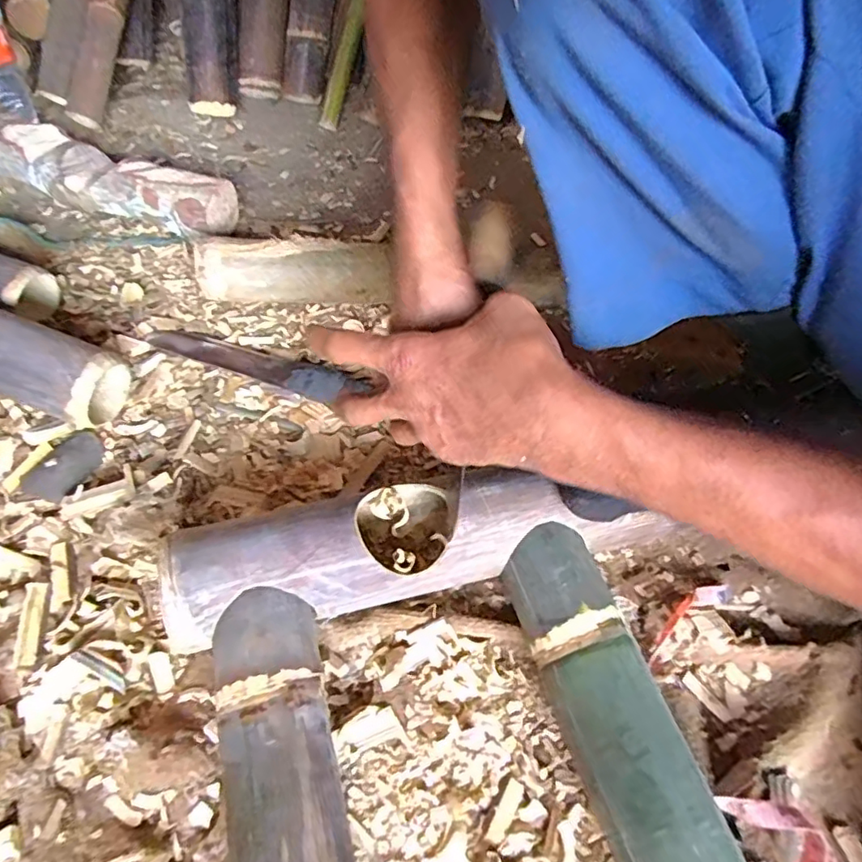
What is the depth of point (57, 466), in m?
0.484
